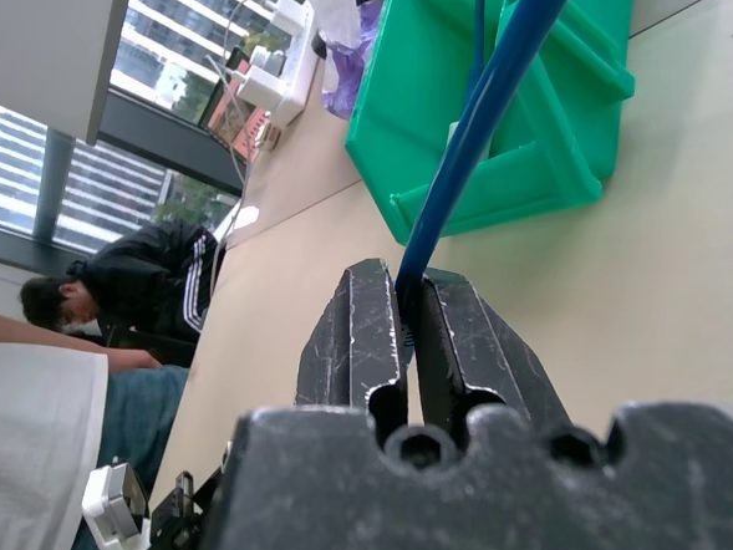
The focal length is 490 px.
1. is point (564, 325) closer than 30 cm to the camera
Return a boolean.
True
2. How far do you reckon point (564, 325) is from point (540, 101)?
Roughly 8.7 cm.
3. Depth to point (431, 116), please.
Roughly 26.8 cm.
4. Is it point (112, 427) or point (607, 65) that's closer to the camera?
Point (607, 65).
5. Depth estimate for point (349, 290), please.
Roughly 8.5 cm.
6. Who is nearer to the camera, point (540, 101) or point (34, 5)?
Point (540, 101).
